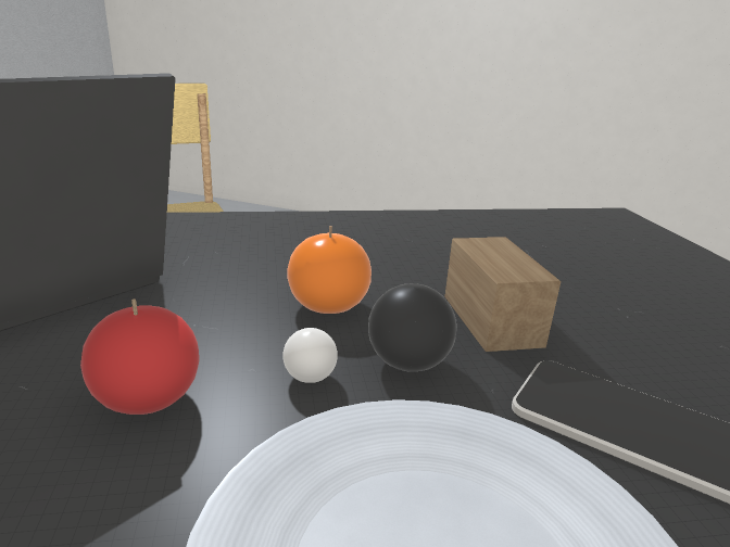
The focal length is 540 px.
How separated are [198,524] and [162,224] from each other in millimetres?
306

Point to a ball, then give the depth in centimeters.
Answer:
[412,327], 37.7 centimeters

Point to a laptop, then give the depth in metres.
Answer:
(1, 204), 0.372 metres

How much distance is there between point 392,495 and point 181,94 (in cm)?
164.2

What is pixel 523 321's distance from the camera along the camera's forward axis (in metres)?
0.441

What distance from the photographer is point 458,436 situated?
334 millimetres

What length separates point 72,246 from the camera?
434mm

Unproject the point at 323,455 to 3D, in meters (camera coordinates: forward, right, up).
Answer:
(0.313, -0.025, -0.107)

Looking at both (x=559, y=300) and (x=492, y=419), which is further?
(x=559, y=300)

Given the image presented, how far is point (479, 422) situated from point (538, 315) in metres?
0.134

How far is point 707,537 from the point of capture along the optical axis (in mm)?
293

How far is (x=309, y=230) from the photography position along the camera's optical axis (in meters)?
0.688

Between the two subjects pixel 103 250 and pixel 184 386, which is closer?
pixel 184 386

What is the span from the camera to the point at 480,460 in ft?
1.053

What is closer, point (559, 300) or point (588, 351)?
point (588, 351)

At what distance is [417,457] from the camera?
1.059 ft

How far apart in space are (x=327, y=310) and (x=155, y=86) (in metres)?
0.228

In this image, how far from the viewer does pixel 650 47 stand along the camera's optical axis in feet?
7.799

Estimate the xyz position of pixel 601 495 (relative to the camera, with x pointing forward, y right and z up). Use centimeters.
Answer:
(29.6, 12.7, -12.0)

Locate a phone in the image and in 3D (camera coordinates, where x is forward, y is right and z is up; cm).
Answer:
(658, 436), at (35.2, 18.7, -10.4)
